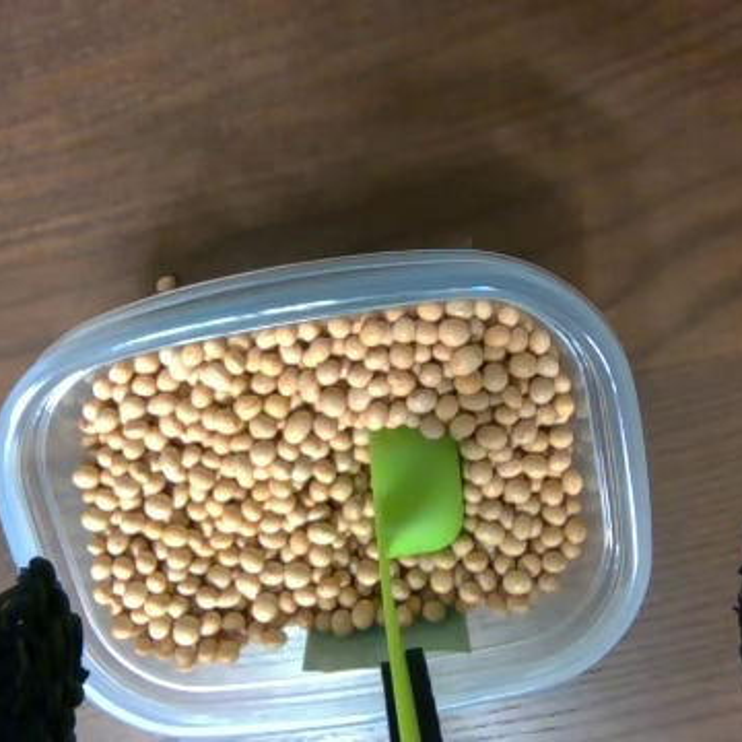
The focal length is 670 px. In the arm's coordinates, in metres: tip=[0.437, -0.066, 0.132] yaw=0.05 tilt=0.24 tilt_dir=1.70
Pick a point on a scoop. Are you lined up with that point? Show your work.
Scoop: pixel (415, 462)
Going straight down, the gripper lands at: (390, 438)
Gap right in the image: about 0.007 m
Gap up in the image: about -0.006 m
Image right, in the arm's axes = (cos(yaw), sin(yaw)) = (cos(0.05), sin(0.05)) = (0.999, 0.050)
Image up, in the arm's axes = (-sin(yaw), cos(yaw)) = (-0.050, 0.999)
Move = gap right * image right + gap up * image up = 0.007 * (0.999, 0.050) + (-0.006) * (-0.050, 0.999) = (0.007, -0.006) m
New position = tip + move = (0.437, -0.066) + (0.007, -0.006) = (0.444, -0.072) m
Length of the move = sqrt(0.007^2 + (-0.006)^2) = 0.009 m
Lined up (within 0.02 m)? 0.009 < 0.02, so yes
